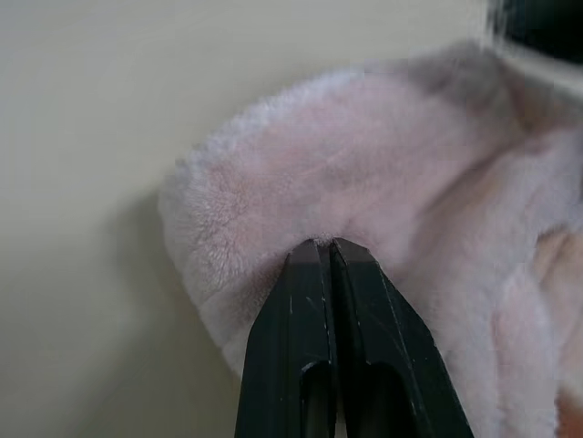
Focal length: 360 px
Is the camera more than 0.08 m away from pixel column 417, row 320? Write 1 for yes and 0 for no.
0
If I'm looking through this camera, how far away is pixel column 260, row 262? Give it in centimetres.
Approximately 9.0 cm.
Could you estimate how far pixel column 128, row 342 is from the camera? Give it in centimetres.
Approximately 9.9 cm.
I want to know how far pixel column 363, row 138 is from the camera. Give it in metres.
Approximately 0.113 m.
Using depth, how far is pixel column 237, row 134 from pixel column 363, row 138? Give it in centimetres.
Approximately 4.0 cm.
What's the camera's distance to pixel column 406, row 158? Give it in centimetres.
Approximately 11.5 cm.
